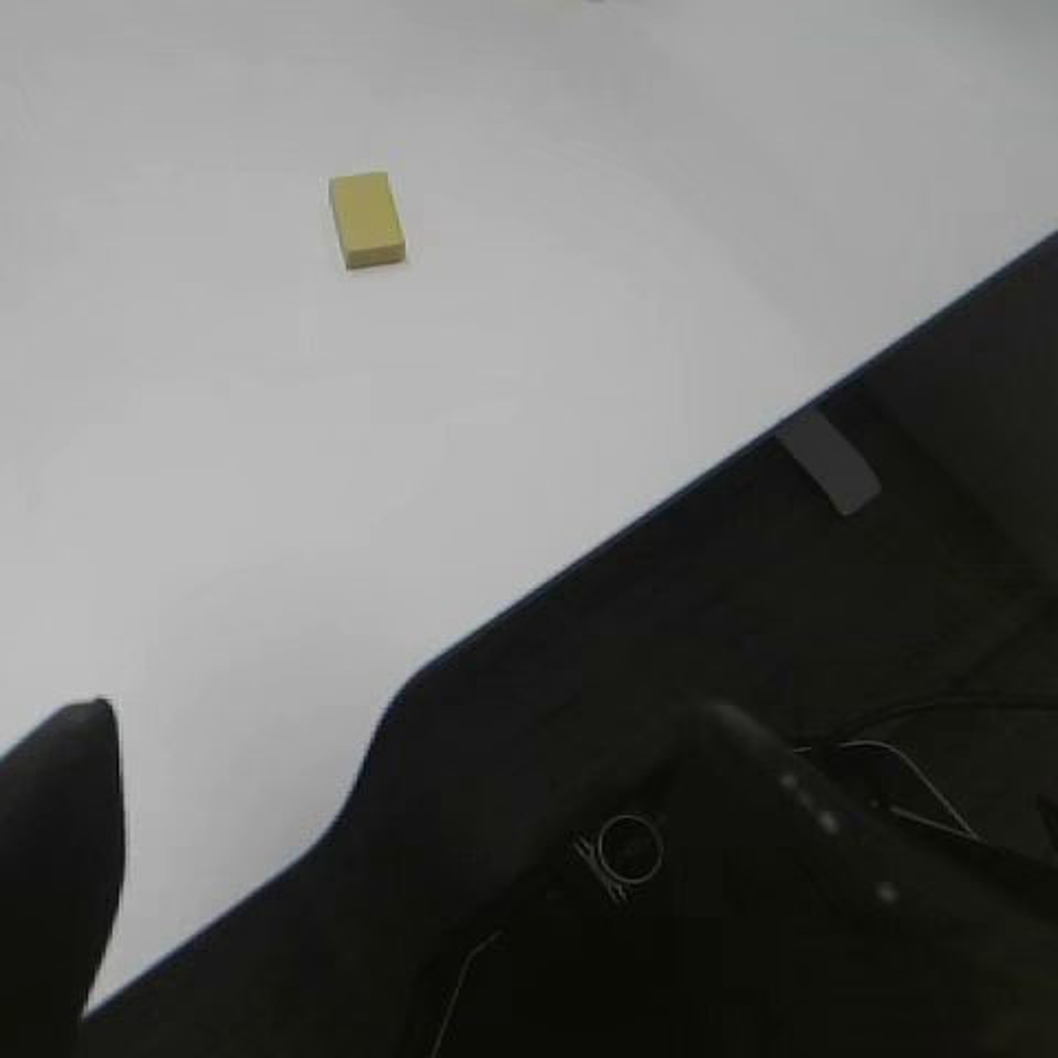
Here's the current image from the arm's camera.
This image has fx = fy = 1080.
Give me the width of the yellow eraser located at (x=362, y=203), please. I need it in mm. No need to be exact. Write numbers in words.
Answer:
twenty millimetres
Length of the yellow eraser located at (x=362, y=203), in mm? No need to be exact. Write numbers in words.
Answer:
thirty-three millimetres
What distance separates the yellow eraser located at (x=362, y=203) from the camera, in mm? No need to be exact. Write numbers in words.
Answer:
three hundred seventy-nine millimetres
